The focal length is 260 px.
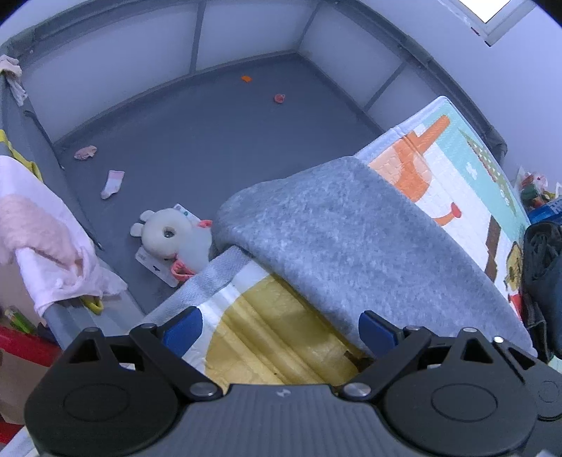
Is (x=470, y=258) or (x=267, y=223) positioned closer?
(x=267, y=223)

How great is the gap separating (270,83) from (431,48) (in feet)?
2.996

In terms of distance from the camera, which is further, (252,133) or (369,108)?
(369,108)

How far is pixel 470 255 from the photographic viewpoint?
25.4 cm

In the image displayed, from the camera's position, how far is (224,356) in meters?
0.146

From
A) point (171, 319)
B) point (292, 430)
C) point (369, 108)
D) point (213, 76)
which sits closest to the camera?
point (292, 430)

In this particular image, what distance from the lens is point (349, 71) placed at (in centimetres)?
131.9

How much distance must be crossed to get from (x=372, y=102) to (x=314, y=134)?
513mm

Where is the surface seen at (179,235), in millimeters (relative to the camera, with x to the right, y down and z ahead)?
(-330, -41, 789)

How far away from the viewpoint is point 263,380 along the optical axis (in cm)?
14.8

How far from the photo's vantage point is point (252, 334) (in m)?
0.156

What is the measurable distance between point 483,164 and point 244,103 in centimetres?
111.0

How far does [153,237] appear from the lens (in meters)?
0.754

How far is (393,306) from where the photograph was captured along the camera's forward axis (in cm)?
18.7

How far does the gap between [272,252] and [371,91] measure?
1.565m

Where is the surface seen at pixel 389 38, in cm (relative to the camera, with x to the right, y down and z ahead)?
(57.4, -113.9, 100.0)

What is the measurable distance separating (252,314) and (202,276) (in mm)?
39

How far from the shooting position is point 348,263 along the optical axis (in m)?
0.187

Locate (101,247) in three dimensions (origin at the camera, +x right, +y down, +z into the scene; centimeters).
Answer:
(-61.3, -0.1, 73.2)

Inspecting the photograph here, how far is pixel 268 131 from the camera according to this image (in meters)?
1.145

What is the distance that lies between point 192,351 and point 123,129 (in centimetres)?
111.6

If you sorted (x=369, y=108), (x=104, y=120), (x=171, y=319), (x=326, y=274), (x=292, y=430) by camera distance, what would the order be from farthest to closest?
(x=369, y=108)
(x=104, y=120)
(x=326, y=274)
(x=171, y=319)
(x=292, y=430)

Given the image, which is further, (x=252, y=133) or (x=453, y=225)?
(x=252, y=133)
